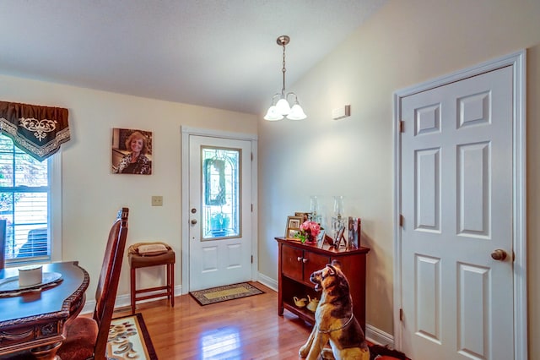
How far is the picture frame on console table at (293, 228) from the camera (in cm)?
307.4
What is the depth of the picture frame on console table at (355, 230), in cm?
254.7
